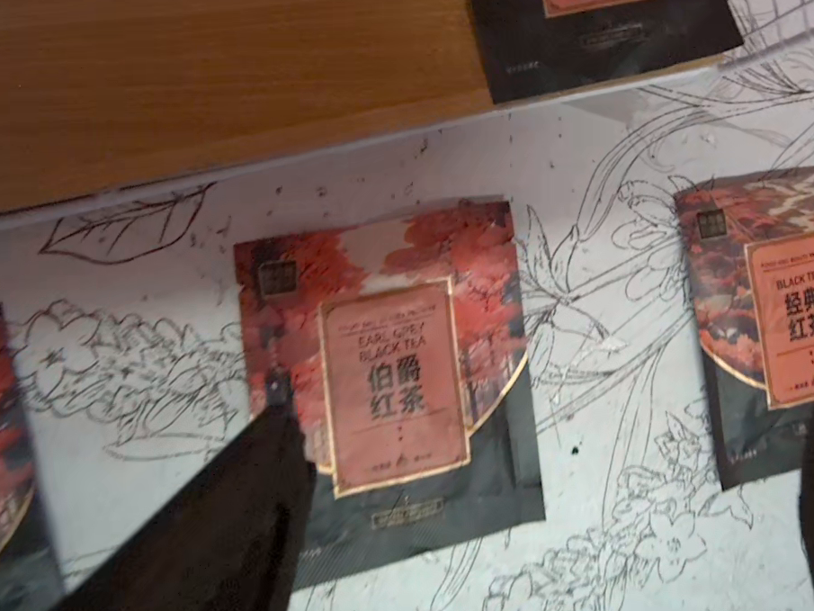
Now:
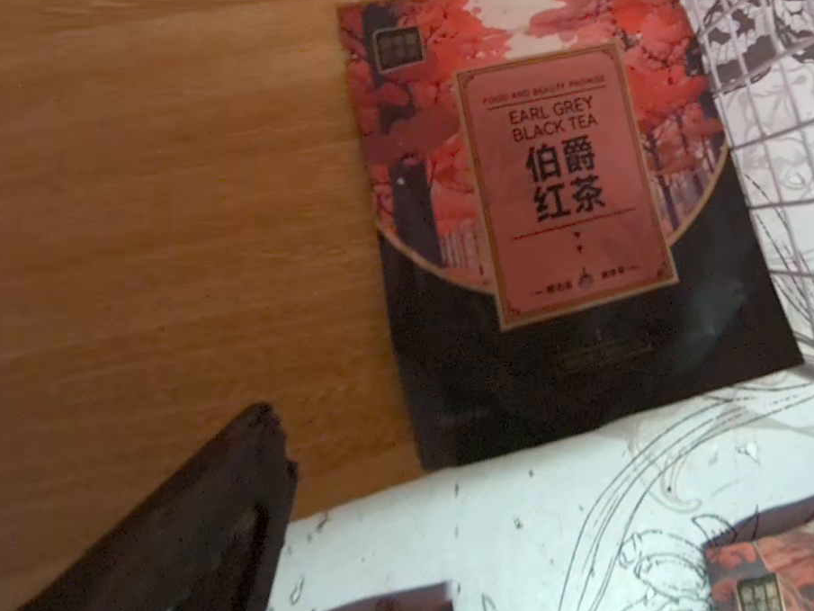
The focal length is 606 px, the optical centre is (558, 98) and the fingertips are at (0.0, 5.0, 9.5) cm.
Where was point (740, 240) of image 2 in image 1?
out of view
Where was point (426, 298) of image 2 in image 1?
out of view
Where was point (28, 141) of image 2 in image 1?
out of view
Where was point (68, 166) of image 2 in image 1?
out of view
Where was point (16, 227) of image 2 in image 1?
out of view
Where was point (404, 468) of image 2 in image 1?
[481, 103]
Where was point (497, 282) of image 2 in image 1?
out of view
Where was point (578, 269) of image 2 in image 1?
out of view
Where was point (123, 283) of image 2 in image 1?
out of view
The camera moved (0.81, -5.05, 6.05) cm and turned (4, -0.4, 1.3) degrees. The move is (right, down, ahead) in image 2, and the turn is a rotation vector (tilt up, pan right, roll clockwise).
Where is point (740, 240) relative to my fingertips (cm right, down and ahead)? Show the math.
Same point in image 1: out of view, so can't triangulate
Depth ≈ 12.7 cm
Right of the camera ≈ 3.8 cm
Down from the camera ≈ 2.8 cm
From the fingertips = (right, down, depth) − fingertips = (3.8, 2.8, 12.7) − (0.0, 5.0, 9.5) = (3.8, -2.2, 3.2) cm
Is that point where the fingertips would close? no
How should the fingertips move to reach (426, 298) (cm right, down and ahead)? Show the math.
Same point in image 1: out of view, so can't triangulate
Depth ≈ 11.4 cm
Right of the camera ≈ -2.5 cm
Down from the camera ≈ 3.5 cm
From the fingertips = (right, down, depth) − fingertips = (-2.5, 3.5, 11.4) − (0.0, 5.0, 9.5) = (-2.5, -1.5, 1.9) cm
Is that point where the fingertips would close? no
